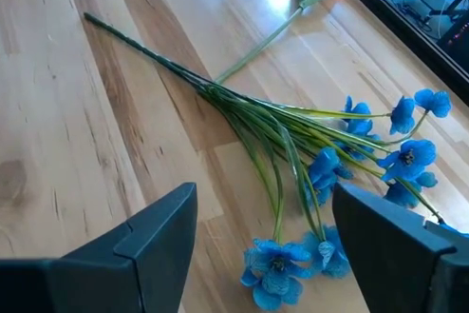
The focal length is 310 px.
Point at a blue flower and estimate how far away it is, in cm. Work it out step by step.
Position in the image: (403, 164)
Edges: (382, 179), (433, 144)
Size in the image = √((433 - 382)² + (179 - 144)²) = 62 px
True size ≈ 3.6 cm
Distance from the camera = focal length · true size / size in the image = 310 · 3.6 / 62 = 18.0 cm
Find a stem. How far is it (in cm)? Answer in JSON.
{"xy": [254, 52], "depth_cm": 31.4}
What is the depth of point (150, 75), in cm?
25.0
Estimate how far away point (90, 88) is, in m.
0.224
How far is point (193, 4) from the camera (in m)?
0.332
